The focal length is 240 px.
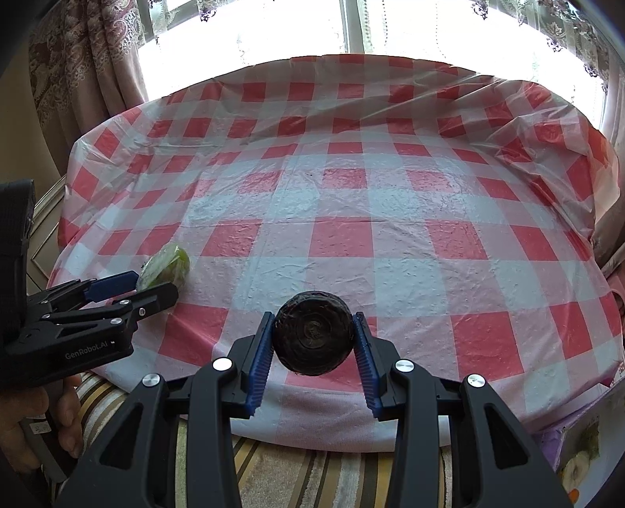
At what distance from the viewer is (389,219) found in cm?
23.5

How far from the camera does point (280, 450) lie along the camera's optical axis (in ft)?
0.359

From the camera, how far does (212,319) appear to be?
0.584 ft

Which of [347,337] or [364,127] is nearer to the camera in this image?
[347,337]

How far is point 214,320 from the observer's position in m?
0.177

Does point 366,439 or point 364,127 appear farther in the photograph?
point 364,127

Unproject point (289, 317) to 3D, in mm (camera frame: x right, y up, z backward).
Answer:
(-10, -28, -106)

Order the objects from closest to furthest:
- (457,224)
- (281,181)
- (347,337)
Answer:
(347,337) → (457,224) → (281,181)

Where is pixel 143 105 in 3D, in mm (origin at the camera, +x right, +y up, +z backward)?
(-434, 384, -420)

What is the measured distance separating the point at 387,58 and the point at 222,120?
409 millimetres

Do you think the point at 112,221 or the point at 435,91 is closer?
the point at 112,221

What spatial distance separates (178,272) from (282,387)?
0.124 m

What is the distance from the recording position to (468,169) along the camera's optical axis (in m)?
0.303

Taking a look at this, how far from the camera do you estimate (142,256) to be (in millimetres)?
246

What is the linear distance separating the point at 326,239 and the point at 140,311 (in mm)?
167

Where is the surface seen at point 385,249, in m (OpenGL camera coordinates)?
(0.064, 0.004, -0.208)

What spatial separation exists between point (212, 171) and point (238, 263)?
24.6 centimetres

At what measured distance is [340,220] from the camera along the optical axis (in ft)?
0.794

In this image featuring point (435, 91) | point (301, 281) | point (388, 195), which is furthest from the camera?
point (435, 91)

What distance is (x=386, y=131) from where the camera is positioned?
42.2 centimetres

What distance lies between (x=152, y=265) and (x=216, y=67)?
2.029 feet

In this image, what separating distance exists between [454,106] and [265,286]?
1.682ft

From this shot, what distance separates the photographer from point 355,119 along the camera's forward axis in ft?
1.469
